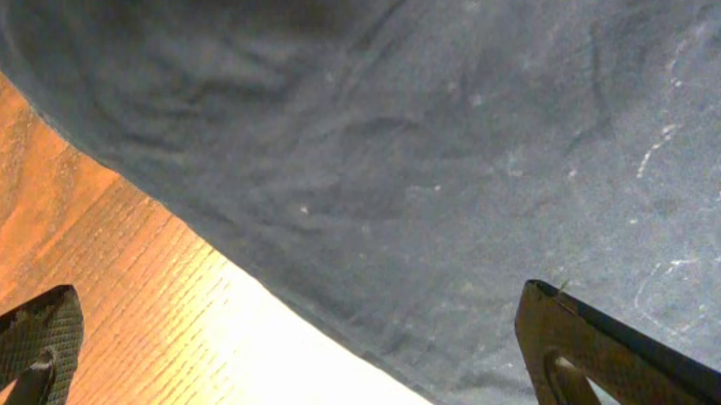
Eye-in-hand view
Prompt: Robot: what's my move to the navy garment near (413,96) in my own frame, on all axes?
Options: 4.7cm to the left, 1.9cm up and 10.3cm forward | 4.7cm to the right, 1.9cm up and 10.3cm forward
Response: 4.7cm to the right, 1.9cm up and 10.3cm forward

